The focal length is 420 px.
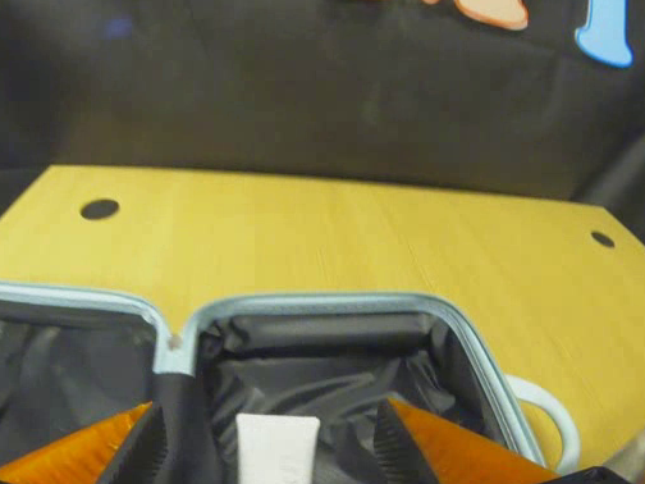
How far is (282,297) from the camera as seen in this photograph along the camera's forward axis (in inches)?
12.12

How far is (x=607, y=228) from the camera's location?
0.692 m

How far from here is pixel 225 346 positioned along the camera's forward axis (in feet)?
0.985

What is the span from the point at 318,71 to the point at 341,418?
1.577ft

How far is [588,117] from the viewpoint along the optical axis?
63.6 centimetres

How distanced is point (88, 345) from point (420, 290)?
13.83 inches

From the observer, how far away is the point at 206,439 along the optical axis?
0.221m

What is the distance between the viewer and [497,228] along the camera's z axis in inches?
24.00

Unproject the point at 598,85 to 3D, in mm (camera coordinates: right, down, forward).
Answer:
(534, -330, 593)

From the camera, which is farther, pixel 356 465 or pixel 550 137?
pixel 550 137

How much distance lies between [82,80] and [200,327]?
0.452 metres

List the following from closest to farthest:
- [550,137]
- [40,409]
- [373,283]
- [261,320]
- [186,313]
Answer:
1. [40,409]
2. [261,320]
3. [186,313]
4. [373,283]
5. [550,137]

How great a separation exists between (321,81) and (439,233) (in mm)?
295

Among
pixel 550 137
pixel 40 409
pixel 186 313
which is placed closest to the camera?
pixel 40 409

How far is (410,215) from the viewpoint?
60.0cm

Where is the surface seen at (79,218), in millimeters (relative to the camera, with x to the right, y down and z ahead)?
(-317, -36, 470)

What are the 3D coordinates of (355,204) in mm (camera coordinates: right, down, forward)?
(49, -63, 602)

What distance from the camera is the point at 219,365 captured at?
298 mm

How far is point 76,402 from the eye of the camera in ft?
0.728

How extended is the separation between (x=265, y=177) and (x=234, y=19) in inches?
11.04

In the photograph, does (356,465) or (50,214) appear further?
(50,214)

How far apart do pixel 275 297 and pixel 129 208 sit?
12.54 inches

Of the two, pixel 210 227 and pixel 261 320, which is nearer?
pixel 261 320
